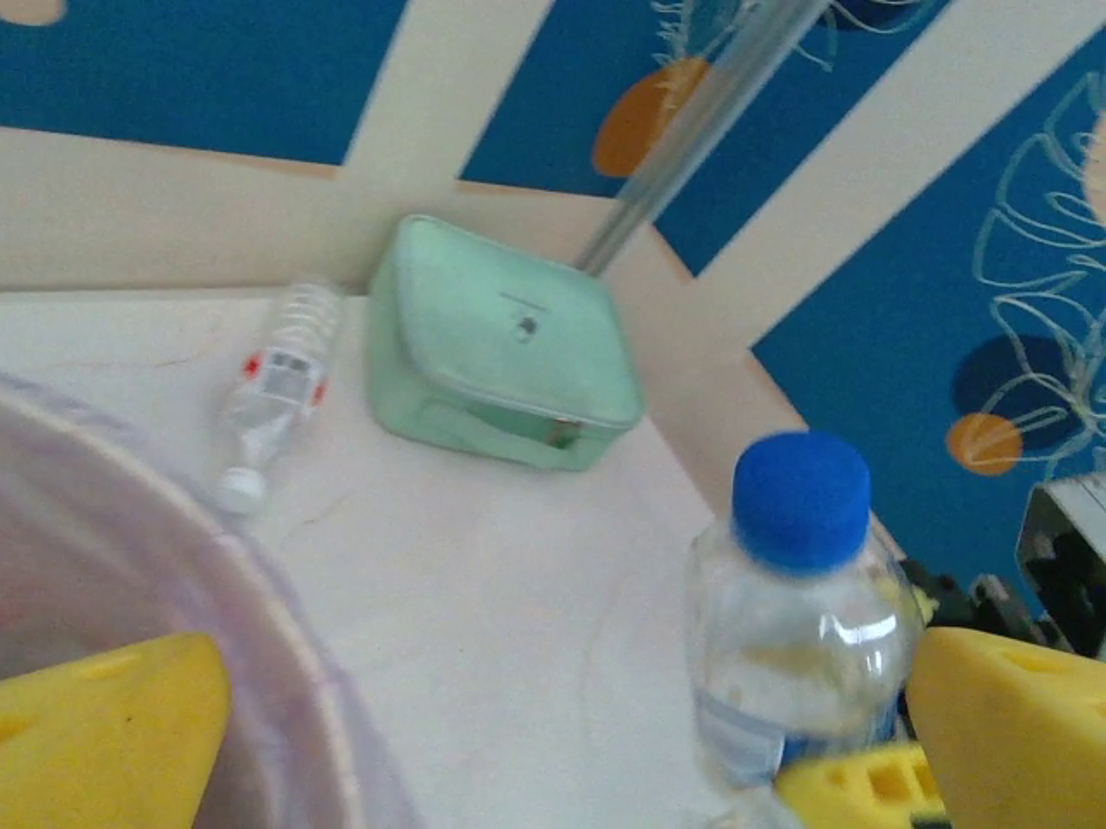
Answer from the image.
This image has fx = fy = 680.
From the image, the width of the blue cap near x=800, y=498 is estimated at 3.0 centimetres.
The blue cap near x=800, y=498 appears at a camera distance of 15.0 centimetres.
